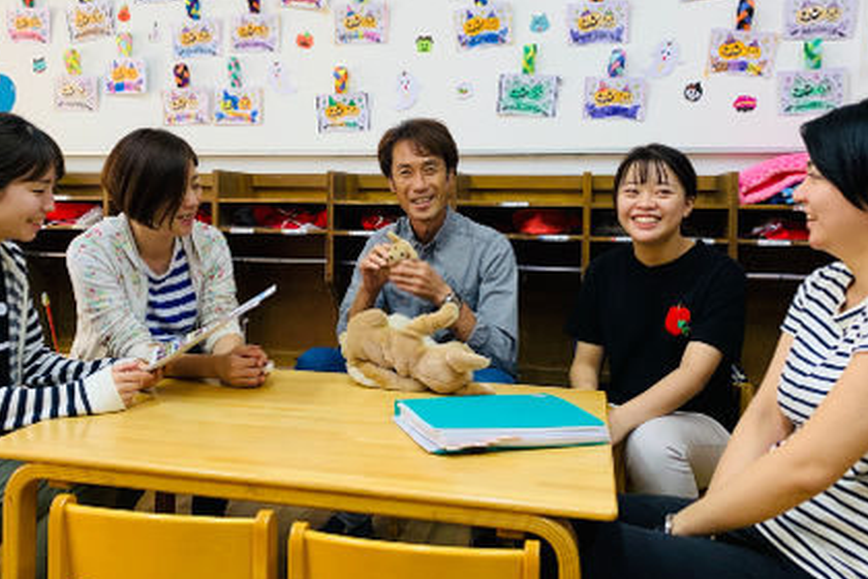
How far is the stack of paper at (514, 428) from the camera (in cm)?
111.7
